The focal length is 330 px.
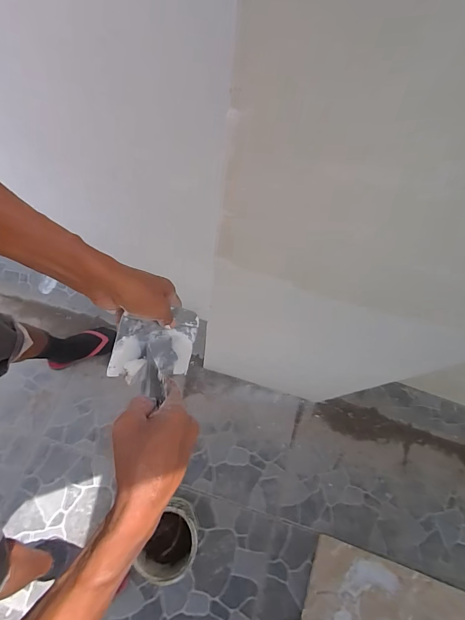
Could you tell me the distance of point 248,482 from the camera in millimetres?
1008

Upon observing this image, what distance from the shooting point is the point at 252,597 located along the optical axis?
90.2 centimetres

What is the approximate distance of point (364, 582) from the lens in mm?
922

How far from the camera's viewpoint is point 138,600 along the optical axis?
0.875m

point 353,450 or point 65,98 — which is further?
point 353,450

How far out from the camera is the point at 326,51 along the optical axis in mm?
202

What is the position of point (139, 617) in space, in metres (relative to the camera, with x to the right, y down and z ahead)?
(-0.248, 0.819, 0.866)

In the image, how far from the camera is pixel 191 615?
87.1 centimetres

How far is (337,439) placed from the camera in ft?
3.540

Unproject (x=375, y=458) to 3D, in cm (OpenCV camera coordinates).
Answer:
(47.0, 48.7, 107.0)

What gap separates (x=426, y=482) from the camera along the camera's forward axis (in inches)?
41.37

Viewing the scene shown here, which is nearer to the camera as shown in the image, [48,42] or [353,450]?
[48,42]

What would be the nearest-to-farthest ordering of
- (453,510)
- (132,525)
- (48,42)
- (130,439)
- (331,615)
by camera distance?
(132,525) < (130,439) < (48,42) < (331,615) < (453,510)

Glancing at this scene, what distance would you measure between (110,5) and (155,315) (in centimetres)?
36.4

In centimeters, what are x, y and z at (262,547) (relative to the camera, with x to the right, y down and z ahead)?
(8.7, 69.2, 94.8)

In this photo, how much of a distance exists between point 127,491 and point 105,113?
534 millimetres

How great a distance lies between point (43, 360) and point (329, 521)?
1026 millimetres

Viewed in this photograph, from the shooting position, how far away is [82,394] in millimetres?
1046

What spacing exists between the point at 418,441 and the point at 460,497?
196 millimetres

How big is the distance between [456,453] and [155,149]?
1.284 metres

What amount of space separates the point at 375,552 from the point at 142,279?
1095 millimetres

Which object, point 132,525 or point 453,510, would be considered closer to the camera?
point 132,525

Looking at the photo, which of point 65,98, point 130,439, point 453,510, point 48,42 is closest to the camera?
point 130,439
